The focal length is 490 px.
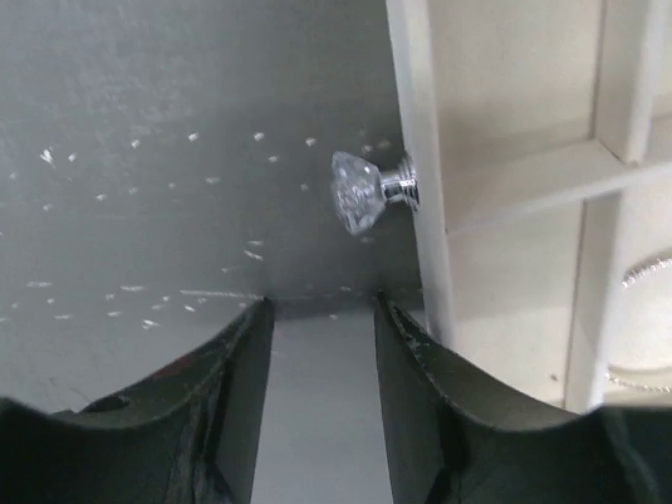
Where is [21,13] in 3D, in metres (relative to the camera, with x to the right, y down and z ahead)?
(-0.066, -0.050, 0.101)

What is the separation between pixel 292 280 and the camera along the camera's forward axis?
0.474ft

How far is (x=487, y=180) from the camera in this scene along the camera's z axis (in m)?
0.118

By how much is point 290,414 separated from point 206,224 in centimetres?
8.2

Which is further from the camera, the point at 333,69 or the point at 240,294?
the point at 240,294

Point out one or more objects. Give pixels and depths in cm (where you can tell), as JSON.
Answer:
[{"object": "clear drawer knob", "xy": [359, 191]}, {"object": "pulled-out beige drawer", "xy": [523, 180], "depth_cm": 11.5}]

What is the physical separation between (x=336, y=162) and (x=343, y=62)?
24mm

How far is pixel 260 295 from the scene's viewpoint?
0.147m

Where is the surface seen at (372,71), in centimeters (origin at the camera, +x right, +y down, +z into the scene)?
(0.8, -4.2, 11.2)

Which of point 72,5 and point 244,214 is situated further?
point 244,214

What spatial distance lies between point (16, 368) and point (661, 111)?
0.646 ft

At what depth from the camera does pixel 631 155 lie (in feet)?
0.355

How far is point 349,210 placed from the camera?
4.86 inches

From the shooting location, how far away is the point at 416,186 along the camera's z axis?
10.8cm

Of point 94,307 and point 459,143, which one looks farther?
point 94,307

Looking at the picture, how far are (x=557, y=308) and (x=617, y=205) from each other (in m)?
0.039

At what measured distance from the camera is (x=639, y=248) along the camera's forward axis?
14.1 cm

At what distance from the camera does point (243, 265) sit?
14.0cm
